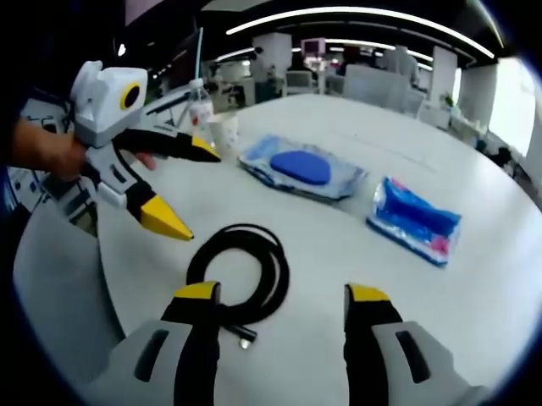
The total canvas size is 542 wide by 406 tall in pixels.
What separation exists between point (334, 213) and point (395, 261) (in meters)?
0.100

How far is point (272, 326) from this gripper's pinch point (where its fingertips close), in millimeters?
53

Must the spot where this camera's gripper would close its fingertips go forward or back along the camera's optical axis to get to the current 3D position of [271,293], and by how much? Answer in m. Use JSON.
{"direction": "forward", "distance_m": 0.022}

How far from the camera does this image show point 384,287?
0.146 meters

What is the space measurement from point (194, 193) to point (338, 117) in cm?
51.0

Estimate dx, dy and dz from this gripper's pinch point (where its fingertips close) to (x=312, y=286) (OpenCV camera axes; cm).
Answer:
(2.0, 2.2, 3.0)

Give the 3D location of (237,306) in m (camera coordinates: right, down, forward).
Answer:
(-0.038, 0.092, 0.142)

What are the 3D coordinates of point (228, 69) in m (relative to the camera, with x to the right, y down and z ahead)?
(-1.366, -3.665, 3.672)

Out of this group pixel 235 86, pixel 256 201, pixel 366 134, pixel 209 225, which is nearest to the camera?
pixel 209 225

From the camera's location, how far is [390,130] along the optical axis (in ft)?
1.525

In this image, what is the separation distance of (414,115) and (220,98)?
4.064 metres

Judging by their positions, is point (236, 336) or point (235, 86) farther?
point (235, 86)

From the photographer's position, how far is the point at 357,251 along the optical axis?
0.593ft

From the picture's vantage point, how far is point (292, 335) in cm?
12.4

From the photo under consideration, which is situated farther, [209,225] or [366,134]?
[366,134]

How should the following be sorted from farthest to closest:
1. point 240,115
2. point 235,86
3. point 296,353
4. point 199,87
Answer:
point 235,86, point 240,115, point 199,87, point 296,353

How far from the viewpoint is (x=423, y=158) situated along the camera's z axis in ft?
1.101

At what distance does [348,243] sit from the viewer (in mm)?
190

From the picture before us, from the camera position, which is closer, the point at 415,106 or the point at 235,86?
the point at 415,106

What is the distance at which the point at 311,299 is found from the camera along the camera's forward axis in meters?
0.149

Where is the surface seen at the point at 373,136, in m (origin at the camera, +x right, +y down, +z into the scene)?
(0.256, -0.189, 0.416)

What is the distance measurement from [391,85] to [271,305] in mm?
1314

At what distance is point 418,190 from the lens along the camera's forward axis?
248mm

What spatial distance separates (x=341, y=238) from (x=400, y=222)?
85mm

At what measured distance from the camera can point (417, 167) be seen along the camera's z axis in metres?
0.304

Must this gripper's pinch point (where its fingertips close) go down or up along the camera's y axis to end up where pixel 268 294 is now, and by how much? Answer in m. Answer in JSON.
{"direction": "down", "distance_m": 0.026}

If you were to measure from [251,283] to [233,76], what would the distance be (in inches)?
205.08
